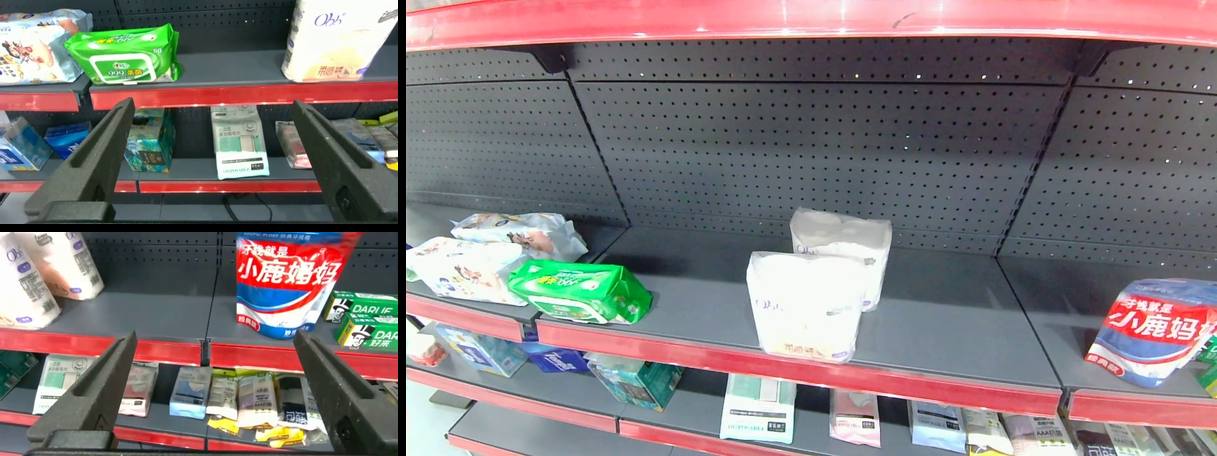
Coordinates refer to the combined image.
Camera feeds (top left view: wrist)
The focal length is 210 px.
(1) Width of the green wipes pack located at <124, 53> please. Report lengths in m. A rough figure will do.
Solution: 0.10 m.
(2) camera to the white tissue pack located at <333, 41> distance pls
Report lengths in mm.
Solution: 356 mm.
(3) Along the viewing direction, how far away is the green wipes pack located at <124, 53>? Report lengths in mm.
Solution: 366 mm.
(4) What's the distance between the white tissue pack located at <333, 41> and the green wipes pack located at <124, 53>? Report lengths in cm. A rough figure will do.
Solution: 36 cm.
